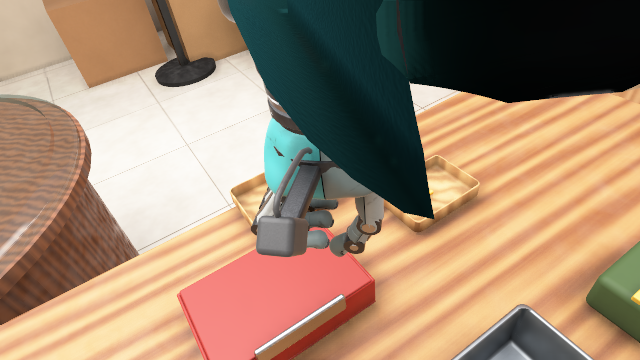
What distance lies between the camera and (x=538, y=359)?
44.6 cm

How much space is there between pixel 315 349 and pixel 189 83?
259.2 centimetres

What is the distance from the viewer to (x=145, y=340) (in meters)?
0.533

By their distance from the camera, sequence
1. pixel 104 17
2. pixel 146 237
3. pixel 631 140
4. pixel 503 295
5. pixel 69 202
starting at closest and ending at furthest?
pixel 503 295
pixel 631 140
pixel 69 202
pixel 146 237
pixel 104 17

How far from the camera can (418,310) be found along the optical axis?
1.710 feet

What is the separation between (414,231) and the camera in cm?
61.3

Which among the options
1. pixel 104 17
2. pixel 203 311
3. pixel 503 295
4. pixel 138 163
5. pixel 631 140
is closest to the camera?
pixel 203 311

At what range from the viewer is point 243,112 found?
95.26 inches

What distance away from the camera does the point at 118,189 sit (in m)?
2.007

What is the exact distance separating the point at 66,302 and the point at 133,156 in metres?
1.771

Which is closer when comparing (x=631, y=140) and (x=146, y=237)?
(x=631, y=140)

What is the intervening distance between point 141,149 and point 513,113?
2010mm

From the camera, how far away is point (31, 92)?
295.8cm

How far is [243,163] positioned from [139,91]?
1.252 m

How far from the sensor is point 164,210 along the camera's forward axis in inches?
73.06

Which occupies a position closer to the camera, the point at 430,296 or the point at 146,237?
the point at 430,296

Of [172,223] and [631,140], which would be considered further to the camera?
[172,223]

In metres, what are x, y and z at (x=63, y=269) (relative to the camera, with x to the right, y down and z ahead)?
(-0.575, 0.201, 0.889)

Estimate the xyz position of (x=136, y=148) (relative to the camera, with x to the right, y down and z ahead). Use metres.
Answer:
(-1.046, -0.179, 2.260)

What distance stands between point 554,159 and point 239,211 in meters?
0.563

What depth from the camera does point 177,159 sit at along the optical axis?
2.140 m

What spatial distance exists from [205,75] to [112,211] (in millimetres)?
1287

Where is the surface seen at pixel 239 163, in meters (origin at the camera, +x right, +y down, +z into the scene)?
(-0.417, -0.085, 2.055)
